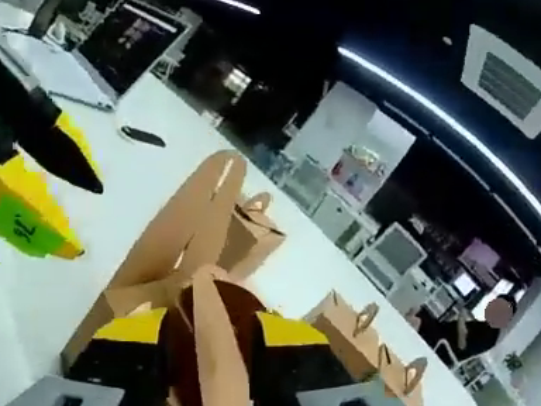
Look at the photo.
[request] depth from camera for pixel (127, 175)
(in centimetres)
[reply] 41.0 centimeters
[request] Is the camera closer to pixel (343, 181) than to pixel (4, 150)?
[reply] nope
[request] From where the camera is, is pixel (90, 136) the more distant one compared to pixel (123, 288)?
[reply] yep
